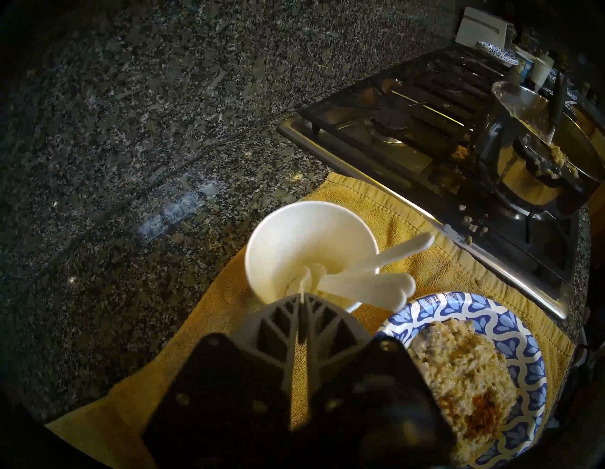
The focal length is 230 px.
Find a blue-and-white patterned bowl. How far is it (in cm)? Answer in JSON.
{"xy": [494, 321], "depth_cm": 18.5}
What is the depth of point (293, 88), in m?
0.425
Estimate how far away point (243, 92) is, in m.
0.358
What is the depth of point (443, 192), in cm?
28.3
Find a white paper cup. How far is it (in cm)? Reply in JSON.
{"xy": [309, 232], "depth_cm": 18.1}
